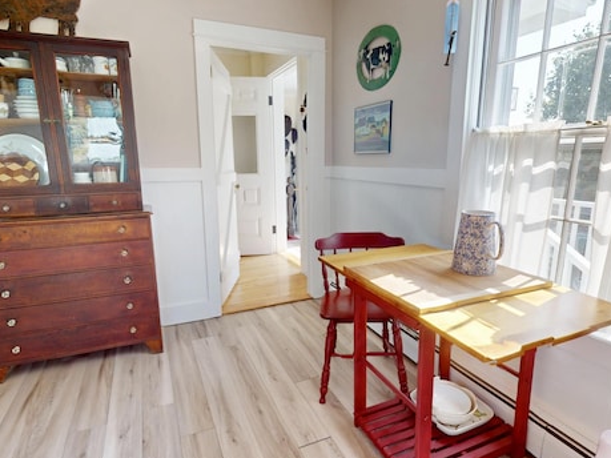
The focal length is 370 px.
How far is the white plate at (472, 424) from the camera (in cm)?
155.0
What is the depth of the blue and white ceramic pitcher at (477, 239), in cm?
133.6
